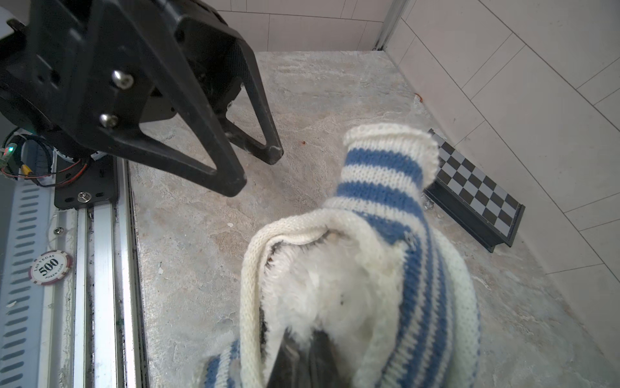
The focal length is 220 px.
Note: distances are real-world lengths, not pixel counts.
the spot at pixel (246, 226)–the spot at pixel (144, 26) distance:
29.3 centimeters
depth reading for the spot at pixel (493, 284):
41.4 centimeters
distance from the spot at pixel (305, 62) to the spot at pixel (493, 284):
63.2 centimeters
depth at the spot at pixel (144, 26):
8.0 centimeters
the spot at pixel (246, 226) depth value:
35.8 centimeters
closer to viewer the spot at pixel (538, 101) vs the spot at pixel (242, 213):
the spot at pixel (242, 213)
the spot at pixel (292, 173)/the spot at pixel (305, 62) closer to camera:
the spot at pixel (292, 173)
